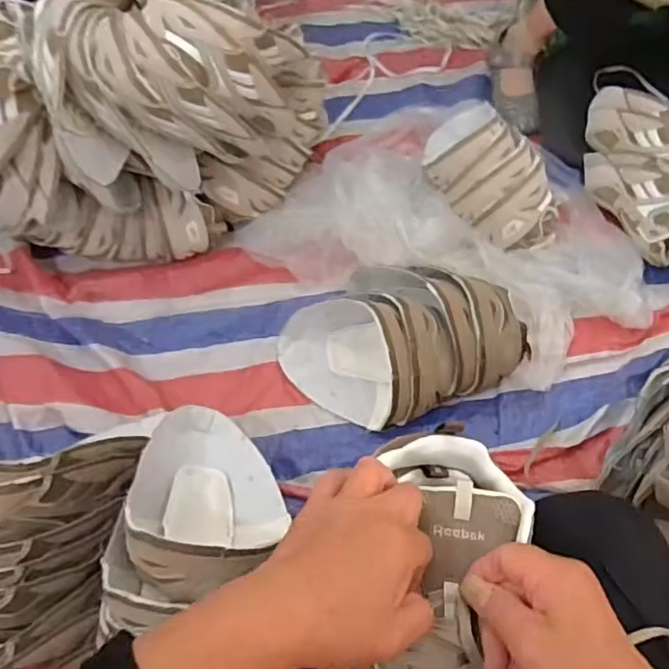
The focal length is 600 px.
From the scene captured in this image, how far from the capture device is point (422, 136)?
1.116 meters

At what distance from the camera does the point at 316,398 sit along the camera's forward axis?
34.69 inches

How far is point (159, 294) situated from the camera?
1.020 meters

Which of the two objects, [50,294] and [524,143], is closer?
[524,143]

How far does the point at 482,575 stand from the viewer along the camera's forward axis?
1.109ft

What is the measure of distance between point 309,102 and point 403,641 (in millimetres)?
966

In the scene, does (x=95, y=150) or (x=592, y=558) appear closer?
(x=592, y=558)

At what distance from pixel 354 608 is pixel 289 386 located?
0.628 m

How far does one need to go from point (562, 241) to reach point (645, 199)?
0.138 meters

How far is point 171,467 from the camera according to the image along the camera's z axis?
0.745m

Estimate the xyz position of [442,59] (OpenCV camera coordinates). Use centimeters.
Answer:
(22.9, -54.6, 124.0)

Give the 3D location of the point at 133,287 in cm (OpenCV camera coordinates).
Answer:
(-31.5, -6.9, 103.9)

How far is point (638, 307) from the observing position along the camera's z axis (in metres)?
0.847

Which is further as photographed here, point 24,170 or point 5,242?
point 5,242

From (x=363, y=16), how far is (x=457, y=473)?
3.855 ft

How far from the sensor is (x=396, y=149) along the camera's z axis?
109.1 centimetres

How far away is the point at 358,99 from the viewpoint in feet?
3.982

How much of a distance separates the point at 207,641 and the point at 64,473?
0.487 metres

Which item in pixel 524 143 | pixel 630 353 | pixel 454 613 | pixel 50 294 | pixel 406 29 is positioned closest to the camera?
pixel 454 613

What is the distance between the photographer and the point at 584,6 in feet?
3.657

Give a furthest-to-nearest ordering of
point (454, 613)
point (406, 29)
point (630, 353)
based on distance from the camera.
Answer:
point (406, 29) > point (630, 353) > point (454, 613)

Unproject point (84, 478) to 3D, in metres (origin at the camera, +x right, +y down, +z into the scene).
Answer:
(-0.275, 0.167, 0.707)

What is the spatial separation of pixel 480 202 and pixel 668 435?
48.8 centimetres
